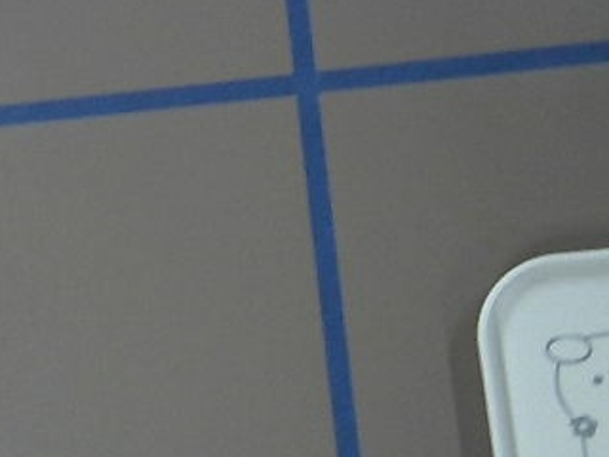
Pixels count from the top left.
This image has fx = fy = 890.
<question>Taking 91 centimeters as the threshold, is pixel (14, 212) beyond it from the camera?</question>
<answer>No</answer>
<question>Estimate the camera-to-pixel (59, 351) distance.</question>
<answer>About 39.0 centimeters</answer>
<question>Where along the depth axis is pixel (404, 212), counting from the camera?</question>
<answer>About 39.1 centimeters</answer>
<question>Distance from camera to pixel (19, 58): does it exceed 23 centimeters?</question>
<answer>Yes</answer>
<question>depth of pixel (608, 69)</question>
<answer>About 39.3 centimeters</answer>
